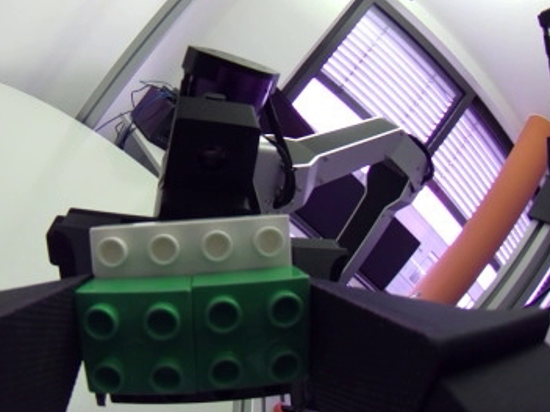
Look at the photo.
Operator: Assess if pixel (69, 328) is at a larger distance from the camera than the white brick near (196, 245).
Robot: No
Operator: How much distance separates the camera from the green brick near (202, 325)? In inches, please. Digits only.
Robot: 3.8
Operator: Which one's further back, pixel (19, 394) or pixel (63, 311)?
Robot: pixel (63, 311)
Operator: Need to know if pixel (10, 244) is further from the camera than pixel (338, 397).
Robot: Yes
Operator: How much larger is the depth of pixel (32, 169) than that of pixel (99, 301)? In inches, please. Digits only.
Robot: 16.7
